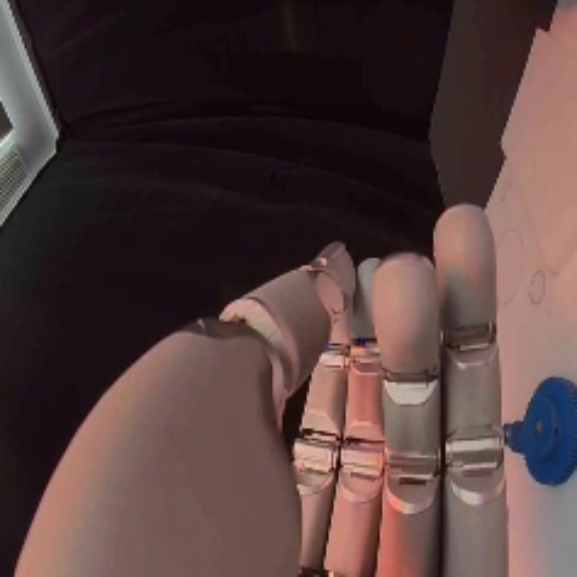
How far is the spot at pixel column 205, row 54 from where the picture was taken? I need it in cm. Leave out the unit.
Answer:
99.2
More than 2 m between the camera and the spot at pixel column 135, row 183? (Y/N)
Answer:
N.
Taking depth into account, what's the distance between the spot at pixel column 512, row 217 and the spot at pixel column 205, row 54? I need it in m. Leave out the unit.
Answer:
1.003
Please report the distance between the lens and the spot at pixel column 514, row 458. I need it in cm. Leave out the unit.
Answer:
24.0
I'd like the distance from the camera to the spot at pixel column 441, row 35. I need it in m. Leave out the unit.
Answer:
0.703
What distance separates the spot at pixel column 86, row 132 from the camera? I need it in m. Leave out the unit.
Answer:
1.347
